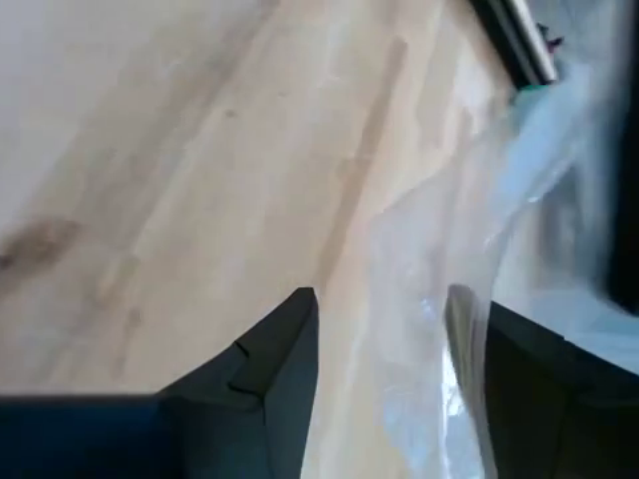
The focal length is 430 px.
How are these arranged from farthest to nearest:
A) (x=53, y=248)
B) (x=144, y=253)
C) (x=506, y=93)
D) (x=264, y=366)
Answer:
(x=506, y=93)
(x=144, y=253)
(x=53, y=248)
(x=264, y=366)

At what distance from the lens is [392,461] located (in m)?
0.273

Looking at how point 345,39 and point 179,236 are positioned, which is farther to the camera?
point 345,39

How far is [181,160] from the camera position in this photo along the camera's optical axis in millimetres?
197

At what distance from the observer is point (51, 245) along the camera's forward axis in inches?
6.15

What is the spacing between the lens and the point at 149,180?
0.185 metres

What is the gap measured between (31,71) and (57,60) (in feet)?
0.036

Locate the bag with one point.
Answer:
(427, 319)

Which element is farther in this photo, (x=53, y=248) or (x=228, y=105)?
(x=228, y=105)

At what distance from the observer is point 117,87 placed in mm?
180

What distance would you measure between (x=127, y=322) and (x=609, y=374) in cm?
16.1

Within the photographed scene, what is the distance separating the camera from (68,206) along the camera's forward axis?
0.162 metres

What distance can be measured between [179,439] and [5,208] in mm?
148

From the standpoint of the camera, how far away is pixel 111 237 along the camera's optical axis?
0.171 m

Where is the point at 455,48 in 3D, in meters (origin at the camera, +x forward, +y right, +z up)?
(0.425, 0.136, 0.191)

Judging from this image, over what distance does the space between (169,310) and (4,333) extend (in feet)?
0.184

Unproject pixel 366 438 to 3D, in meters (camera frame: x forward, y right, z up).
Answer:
(0.259, 0.029, -0.120)

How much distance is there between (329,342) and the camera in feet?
0.814
